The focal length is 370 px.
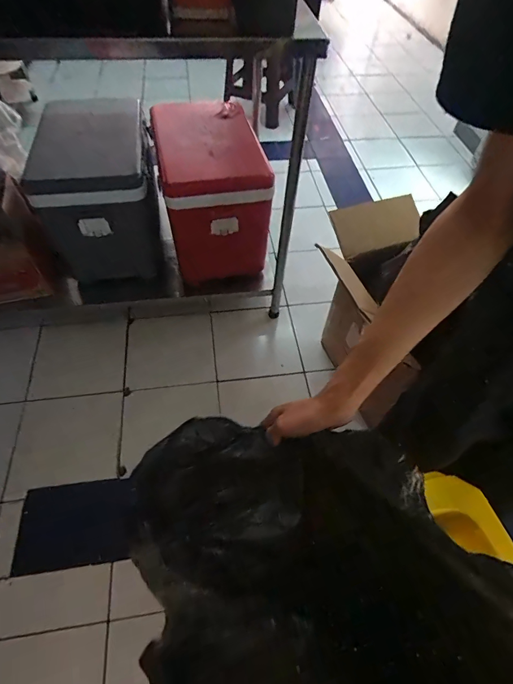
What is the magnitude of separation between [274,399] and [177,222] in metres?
0.675

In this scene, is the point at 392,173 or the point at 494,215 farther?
the point at 392,173

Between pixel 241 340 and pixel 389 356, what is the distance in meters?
0.952

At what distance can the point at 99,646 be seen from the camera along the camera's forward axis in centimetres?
83.9

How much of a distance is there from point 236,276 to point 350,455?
0.934 meters

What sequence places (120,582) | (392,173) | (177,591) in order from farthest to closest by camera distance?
(392,173) > (120,582) > (177,591)

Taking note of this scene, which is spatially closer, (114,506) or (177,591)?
(177,591)

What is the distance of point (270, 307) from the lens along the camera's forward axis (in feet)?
4.526

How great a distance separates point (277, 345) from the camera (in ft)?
4.399

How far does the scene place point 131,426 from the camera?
1.201 metres

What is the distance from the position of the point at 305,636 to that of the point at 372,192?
2.201 m

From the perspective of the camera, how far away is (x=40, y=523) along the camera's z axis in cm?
93.1

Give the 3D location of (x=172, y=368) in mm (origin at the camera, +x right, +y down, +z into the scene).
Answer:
(-286, 91, 1265)

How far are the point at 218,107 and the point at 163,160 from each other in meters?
0.275

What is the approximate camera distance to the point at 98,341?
131.7cm

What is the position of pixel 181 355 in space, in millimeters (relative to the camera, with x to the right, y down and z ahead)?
(-261, 46, 1293)

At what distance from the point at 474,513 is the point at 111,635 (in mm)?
847

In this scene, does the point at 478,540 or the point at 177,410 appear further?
the point at 177,410

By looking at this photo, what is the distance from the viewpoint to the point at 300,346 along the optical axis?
140.5cm

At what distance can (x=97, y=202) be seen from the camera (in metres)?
1.033

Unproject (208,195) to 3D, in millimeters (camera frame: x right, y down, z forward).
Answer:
(-134, -406, 1029)

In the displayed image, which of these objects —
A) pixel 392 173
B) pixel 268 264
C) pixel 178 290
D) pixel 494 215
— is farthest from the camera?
pixel 392 173

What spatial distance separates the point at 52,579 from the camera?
0.927 meters
